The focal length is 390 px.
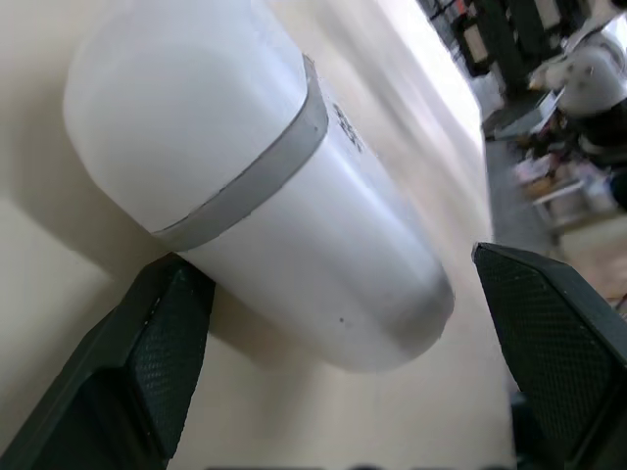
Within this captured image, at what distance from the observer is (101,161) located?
6.5 centimetres

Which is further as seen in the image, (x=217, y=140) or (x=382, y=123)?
(x=382, y=123)

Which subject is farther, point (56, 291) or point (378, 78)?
point (378, 78)

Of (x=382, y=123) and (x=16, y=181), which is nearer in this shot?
(x=16, y=181)

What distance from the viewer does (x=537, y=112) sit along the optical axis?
20.3 centimetres

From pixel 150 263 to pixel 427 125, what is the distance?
257 mm

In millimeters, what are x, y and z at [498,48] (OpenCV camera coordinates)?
(101, -102, 210)

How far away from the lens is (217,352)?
0.290 feet

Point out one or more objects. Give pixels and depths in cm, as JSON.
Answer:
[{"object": "case", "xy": [265, 197], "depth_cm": 6.6}]

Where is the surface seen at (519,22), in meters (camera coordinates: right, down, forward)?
(0.107, -0.111, 0.200)

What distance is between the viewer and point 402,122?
25.1 cm

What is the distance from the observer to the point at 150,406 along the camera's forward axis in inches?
2.41

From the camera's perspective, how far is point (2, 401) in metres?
0.060

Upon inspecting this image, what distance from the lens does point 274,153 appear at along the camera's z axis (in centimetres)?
6.4

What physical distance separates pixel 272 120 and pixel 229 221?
1.8cm

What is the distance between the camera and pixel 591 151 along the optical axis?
26.9 centimetres

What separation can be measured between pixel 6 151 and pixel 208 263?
0.043 meters

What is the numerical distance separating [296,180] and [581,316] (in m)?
0.051
